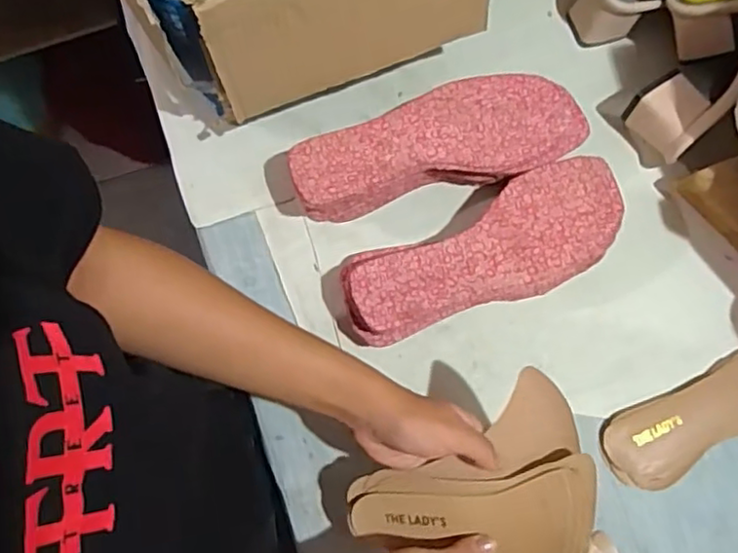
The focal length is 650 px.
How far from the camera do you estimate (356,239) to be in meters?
0.591

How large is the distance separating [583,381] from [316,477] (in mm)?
249

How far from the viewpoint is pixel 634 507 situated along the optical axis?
1.866ft

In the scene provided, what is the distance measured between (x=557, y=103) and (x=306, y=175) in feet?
0.739

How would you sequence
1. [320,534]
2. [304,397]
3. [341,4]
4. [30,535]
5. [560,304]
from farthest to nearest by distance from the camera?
1. [560,304]
2. [320,534]
3. [341,4]
4. [304,397]
5. [30,535]

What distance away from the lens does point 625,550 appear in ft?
1.845

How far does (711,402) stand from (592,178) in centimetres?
22.1

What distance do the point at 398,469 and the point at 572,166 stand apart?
28.9 cm

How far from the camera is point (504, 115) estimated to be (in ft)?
1.846

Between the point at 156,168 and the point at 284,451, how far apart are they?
983mm

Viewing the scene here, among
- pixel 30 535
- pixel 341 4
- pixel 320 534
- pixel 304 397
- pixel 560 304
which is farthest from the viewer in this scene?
pixel 560 304

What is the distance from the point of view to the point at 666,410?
0.573 metres

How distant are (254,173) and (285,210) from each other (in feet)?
0.144

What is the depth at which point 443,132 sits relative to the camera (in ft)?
1.826

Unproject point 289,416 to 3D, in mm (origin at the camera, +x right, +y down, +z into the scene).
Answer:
(-68, 119, 548)

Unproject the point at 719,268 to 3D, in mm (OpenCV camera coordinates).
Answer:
(319, -8, 608)

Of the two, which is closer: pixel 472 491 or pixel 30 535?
pixel 30 535

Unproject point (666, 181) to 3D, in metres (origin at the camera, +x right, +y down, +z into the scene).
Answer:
(0.277, -0.089, 0.621)

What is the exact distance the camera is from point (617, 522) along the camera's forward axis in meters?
0.566

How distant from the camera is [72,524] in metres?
0.212

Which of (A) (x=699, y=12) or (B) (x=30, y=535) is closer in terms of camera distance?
(B) (x=30, y=535)

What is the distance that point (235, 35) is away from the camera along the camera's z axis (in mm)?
462

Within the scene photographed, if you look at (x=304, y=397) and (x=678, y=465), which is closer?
(x=304, y=397)
